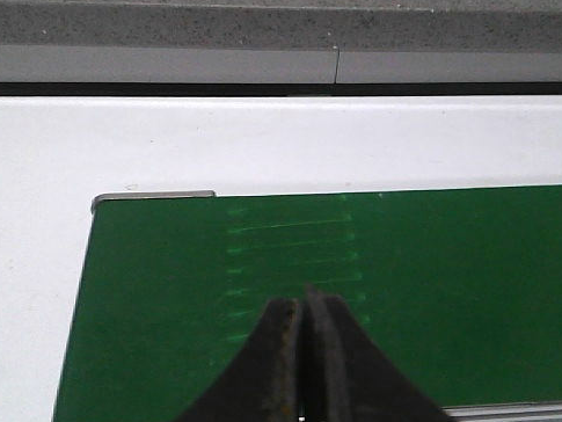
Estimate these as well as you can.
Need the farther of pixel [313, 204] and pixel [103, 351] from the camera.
The farther one is pixel [313, 204].
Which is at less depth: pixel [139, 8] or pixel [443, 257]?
Pixel [443, 257] is in front.
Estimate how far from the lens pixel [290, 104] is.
55cm or so.
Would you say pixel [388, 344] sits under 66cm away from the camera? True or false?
True.
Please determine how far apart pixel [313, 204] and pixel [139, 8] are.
Around 23cm, point to point.
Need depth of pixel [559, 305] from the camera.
Its depth is about 33cm.
